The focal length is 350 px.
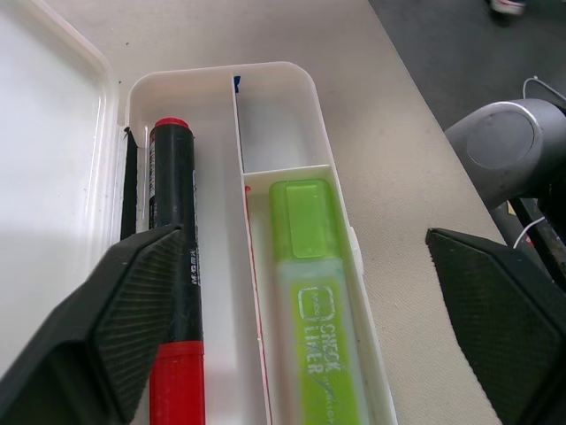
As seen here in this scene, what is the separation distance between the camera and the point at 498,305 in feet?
0.228

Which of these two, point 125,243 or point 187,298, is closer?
point 125,243

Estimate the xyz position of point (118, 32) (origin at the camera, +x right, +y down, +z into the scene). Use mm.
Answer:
(-109, -121, 229)

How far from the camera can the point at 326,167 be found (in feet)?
0.513

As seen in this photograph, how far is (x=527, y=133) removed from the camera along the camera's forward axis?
30.7 centimetres

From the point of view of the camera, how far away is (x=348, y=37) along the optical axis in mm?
239

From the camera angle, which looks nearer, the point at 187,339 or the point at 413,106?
the point at 187,339

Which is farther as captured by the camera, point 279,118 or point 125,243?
point 279,118

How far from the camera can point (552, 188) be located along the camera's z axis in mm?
319

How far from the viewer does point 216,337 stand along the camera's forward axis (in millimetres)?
138

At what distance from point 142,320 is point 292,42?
21.7 centimetres

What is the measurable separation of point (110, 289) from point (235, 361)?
0.084 m

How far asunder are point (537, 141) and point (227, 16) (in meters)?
0.279

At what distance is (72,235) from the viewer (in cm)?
14.1

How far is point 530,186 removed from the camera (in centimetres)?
32.3

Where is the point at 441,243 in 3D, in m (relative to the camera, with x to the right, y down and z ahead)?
(0.044, 0.008, 0.096)

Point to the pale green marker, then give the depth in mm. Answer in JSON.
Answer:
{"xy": [313, 301], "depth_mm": 136}

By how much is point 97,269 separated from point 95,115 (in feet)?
0.414
